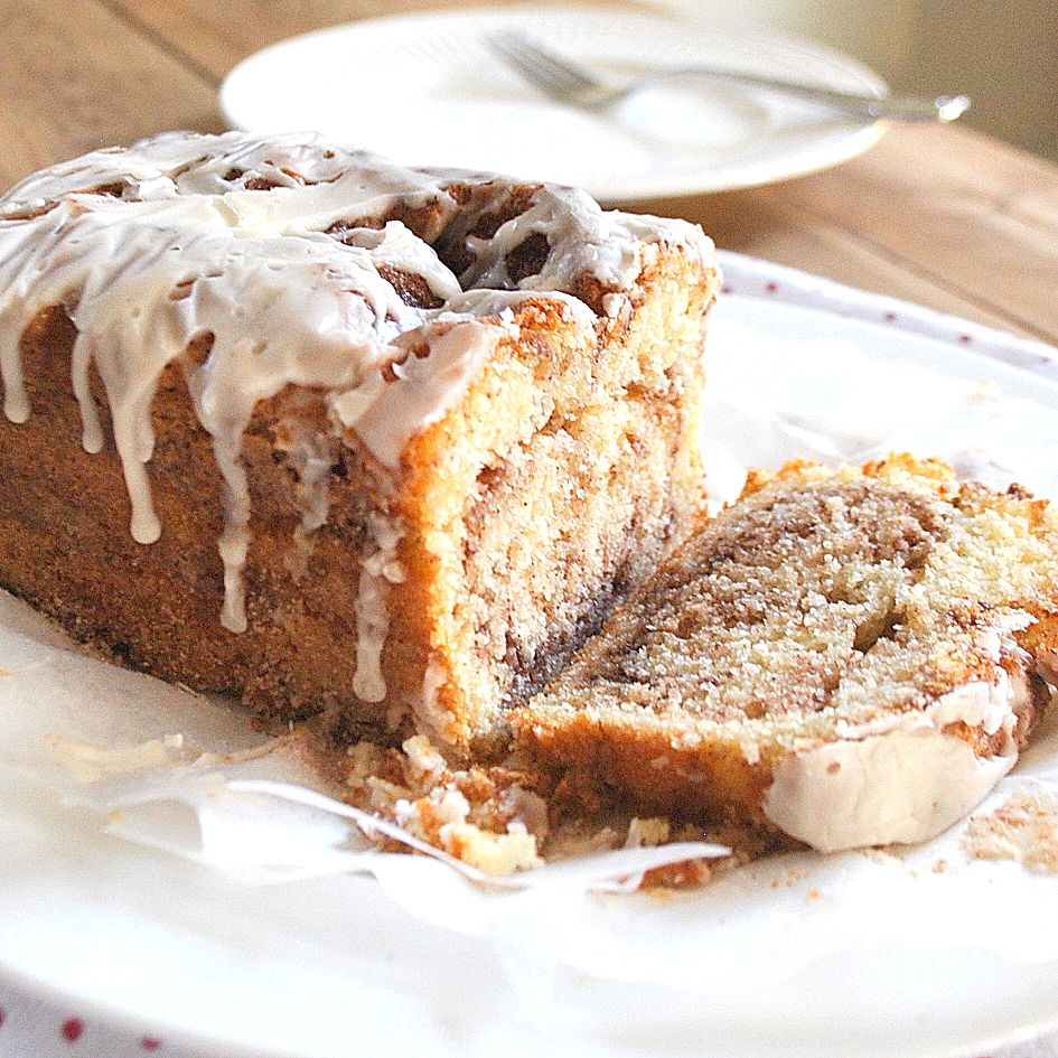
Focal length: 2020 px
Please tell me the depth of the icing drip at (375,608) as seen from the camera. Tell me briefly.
45.2 centimeters, roughly.
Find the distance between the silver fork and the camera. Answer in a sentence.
Its depth is about 76.6 centimeters.
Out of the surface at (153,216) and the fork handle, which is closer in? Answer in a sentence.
I'd say the surface at (153,216).
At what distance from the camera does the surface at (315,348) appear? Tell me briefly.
About 43.3 centimeters.
